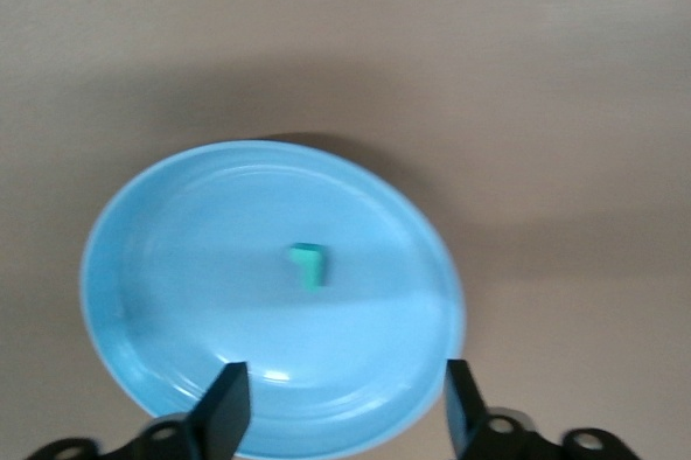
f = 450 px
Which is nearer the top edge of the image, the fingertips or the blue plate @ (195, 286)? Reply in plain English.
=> The blue plate @ (195, 286) is nearer the top of the image than the fingertips.
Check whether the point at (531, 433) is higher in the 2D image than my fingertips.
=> No.
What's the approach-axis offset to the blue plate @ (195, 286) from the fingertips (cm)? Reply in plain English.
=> For the fingertips to be even with the blue plate @ (195, 286), the arm must advance 8.8 cm.
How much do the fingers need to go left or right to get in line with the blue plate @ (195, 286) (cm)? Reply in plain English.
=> The off-center distance of the blue plate @ (195, 286) from the gripper centerline is 9.1 cm left.
